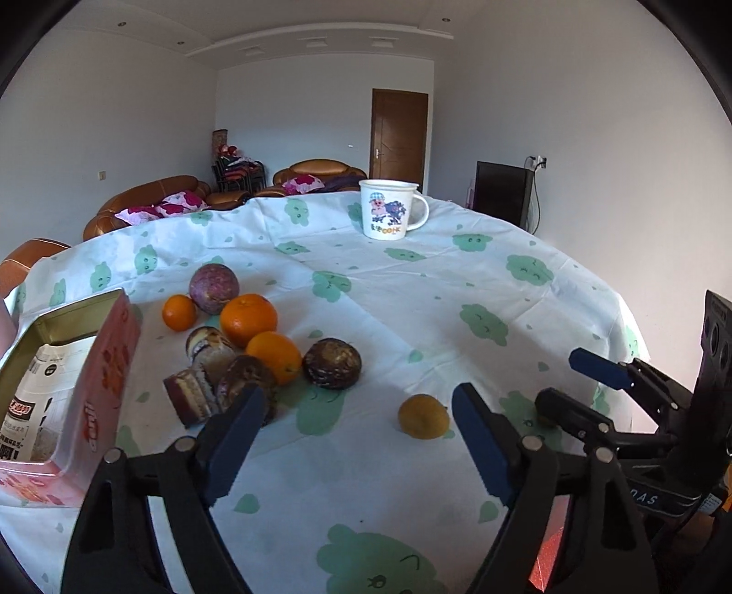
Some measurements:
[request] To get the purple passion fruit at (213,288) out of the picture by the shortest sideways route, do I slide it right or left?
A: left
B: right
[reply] A
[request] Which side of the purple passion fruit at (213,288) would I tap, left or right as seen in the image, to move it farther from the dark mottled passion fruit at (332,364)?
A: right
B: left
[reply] A
